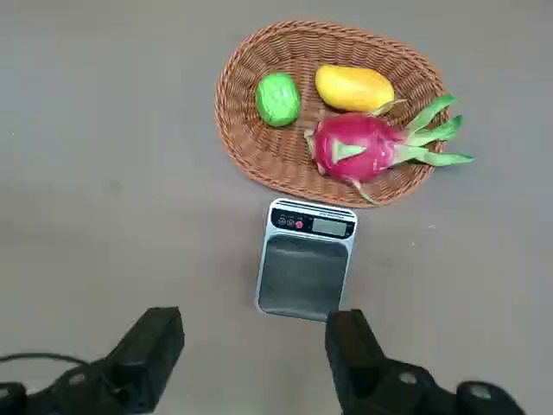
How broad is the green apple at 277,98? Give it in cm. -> I'd say 6.6cm.
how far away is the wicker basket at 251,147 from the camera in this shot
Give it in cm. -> 54.2cm, roughly.
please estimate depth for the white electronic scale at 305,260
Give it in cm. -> Approximately 56.5cm.
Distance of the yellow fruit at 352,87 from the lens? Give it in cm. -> I'd estimate 47.8cm.
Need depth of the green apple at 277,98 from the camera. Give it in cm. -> Around 47.3cm.
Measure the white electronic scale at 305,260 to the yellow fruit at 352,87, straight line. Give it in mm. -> Straight line: 282mm.
